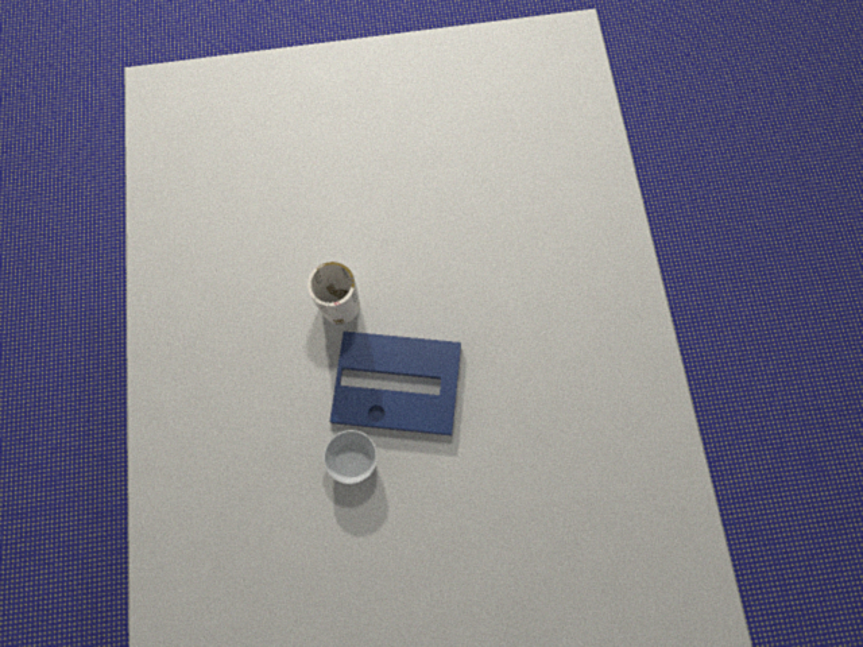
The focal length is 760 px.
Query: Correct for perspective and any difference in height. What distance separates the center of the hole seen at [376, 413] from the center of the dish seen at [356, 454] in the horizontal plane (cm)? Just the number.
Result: 5.9
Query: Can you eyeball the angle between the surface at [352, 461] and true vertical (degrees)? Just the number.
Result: 90
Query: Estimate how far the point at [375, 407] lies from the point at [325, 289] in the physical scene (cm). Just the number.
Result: 15.8
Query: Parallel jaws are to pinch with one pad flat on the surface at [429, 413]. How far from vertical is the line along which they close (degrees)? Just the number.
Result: 0
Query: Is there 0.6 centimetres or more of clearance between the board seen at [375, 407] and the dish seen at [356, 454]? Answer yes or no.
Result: Yes.
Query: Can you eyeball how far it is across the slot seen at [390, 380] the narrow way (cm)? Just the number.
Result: 2.2
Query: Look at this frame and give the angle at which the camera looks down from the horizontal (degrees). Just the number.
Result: 72
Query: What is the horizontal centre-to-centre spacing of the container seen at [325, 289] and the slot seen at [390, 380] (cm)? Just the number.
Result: 11.7
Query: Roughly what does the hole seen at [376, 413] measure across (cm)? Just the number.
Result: 2.0
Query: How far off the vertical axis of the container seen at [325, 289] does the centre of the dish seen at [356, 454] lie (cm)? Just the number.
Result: 19.1
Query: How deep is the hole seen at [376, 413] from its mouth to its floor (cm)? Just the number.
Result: 0.8
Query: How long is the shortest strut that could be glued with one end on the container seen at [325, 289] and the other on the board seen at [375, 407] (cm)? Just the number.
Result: 1.2
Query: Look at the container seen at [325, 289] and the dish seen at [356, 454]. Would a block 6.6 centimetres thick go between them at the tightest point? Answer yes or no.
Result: Yes.
